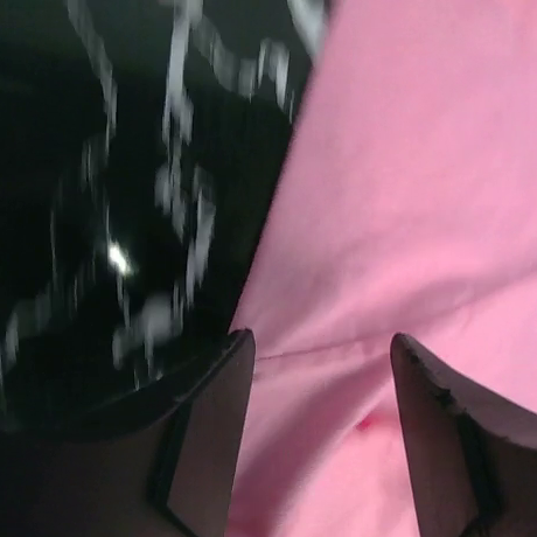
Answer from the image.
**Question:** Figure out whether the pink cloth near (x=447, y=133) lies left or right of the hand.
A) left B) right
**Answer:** B

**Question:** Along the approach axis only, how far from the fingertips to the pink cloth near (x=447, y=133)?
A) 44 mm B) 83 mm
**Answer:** B

